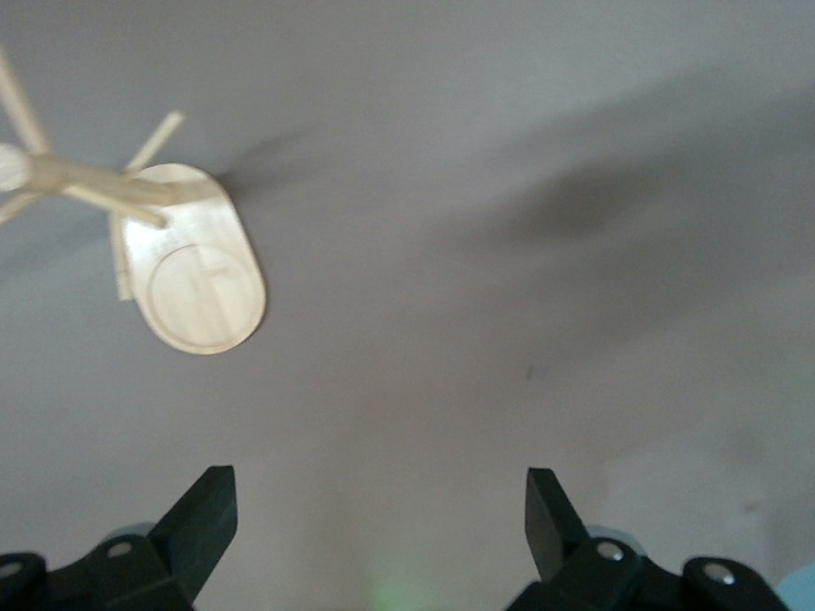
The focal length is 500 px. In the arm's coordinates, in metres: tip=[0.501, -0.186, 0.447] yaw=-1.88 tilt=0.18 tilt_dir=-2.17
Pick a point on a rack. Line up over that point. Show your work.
Rack: at (75, 185)
Going straight down, the gripper lands at: (339, 312)
Error right in the image: about -0.166 m
Error up in the image: about 0.124 m
Image right, in the arm's axes = (cos(yaw), sin(yaw)) = (cos(-1.88), sin(-1.88)) = (-0.304, -0.953)
Image up, in the arm's axes = (-sin(yaw), cos(yaw)) = (0.953, -0.304)
Move = error right * image right + error up * image up = -0.166 * (-0.304, -0.953) + 0.124 * (0.953, -0.304) = (0.169, 0.121) m
Target = tip + move = (0.501, -0.186) + (0.169, 0.121) = (0.670, -0.065) m
Distance to move = sqrt(0.169^2 + 0.121^2) = 0.208 m
Already lined up (within 0.02 m)? 0.208 >= 0.02, so no
